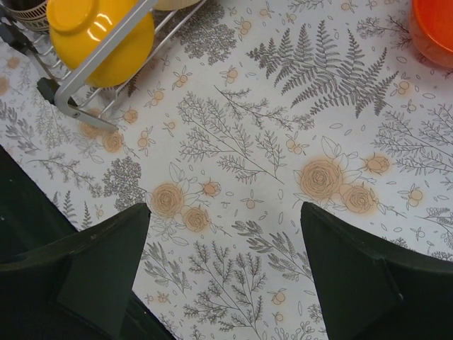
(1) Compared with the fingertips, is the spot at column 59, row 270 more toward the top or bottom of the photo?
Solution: bottom
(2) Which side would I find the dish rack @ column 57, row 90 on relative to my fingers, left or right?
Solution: left
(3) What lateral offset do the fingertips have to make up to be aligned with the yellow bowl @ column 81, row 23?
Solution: left 13.1 centimeters
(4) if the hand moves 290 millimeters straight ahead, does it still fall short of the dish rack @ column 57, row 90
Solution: no
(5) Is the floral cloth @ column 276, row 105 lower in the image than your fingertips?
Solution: no
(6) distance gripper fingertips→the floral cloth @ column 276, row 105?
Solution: 18.8 centimeters
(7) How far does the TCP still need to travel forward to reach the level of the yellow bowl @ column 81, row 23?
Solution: 18.1 centimeters
